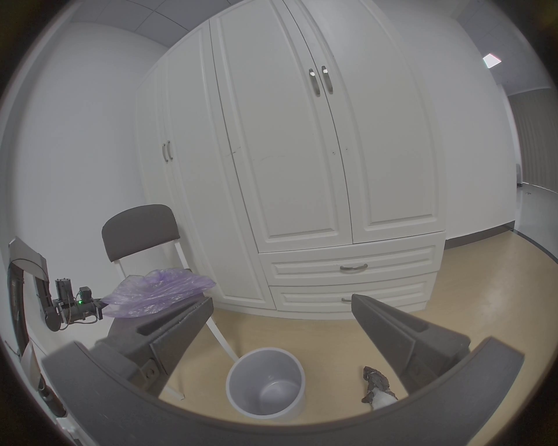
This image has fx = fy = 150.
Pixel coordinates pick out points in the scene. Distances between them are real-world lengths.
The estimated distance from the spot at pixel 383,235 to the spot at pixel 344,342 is 51.0 cm.
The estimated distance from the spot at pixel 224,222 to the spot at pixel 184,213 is 27.7 cm.
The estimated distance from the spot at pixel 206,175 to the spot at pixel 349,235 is 65.3 cm.
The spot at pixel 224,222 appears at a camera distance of 67.2 cm.
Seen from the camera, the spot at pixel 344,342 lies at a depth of 54.3 cm.
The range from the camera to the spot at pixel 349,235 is 52.7 cm.
